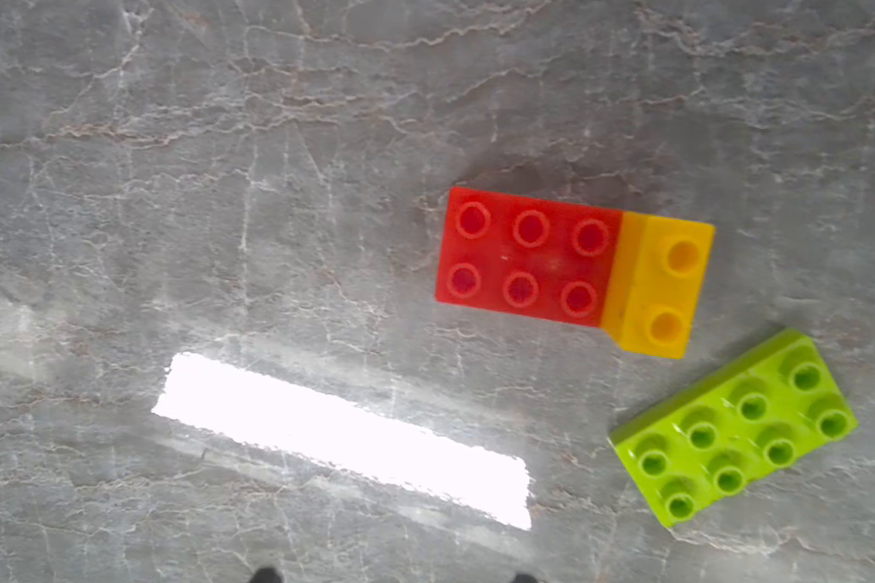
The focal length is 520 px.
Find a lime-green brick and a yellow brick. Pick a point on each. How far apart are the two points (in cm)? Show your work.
Lime-green brick: at (765, 408), depth ≈ 15.5 cm
Yellow brick: at (663, 251), depth ≈ 12.2 cm
Offset across the image ≈ 6.2 cm
Depth offset = 15.5 − 12.2 = 3.3 cm
Straight-line distance = √(offset across the image² + depth offset²) = √(6.2² + 3.3²) = 7.0 cm
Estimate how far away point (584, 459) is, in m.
0.18
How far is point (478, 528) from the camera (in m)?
0.19
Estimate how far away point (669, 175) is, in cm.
15.8
